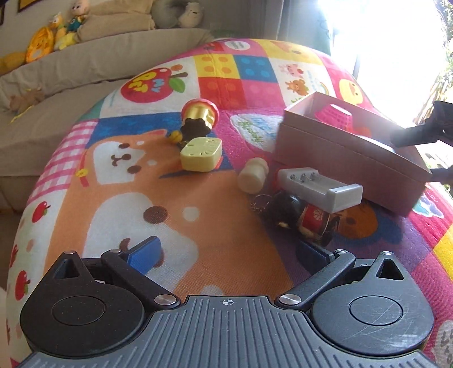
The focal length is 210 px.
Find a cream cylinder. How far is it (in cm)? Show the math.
Position in the image: (253, 175)
Endpoints: (246, 193), (259, 157)
Apparent span = sqrt((259 - 246)^2 + (193 - 157)^2) = 38 px
Real span: about 3.9 cm
Depth = focal length * real span / apparent span = 210 * 3.9 / 38 = 21.6 cm
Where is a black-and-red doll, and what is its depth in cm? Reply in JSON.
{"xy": [300, 216], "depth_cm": 16.8}
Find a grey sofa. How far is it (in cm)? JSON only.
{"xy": [71, 71], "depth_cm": 83.3}
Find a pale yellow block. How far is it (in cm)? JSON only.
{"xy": [201, 154], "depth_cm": 21.9}
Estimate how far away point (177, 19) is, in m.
0.90
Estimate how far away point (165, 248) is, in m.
0.16
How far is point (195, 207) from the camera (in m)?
0.20
